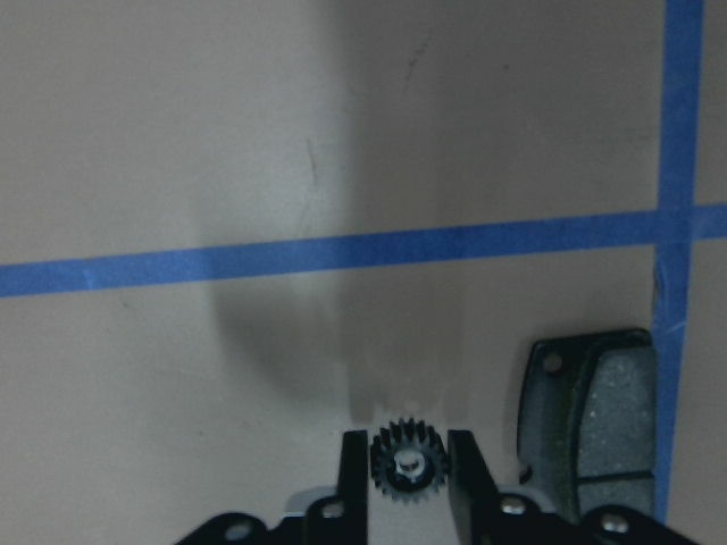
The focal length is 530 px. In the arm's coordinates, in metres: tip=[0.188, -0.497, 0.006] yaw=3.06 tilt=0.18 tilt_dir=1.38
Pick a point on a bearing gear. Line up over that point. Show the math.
Bearing gear: pixel (409, 460)
Where the gripper would land: (407, 462)
Error right in the image ≈ 0.001 m
Error up in the image ≈ 0.006 m
Image right, in the arm's axes = (cos(yaw), sin(yaw)) = (cos(3.06), sin(3.06)) = (-0.997, 0.082)
Image up, in the arm's axes = (-sin(yaw), cos(yaw)) = (-0.082, -0.997)
Move = error right × image right + error up × image up = 0.001 × (-0.997, 0.082) + 0.006 × (-0.082, -0.997) = (-0.001, -0.006) m
Target = tip + move = (0.188, -0.497) + (-0.001, -0.006) = (0.187, -0.503) m
Length of the move = √((-0.001)² + (-0.006)²) = 0.006 m
Lined up to begin with (within 0.02 m)? 0.006 < 0.02, so yes
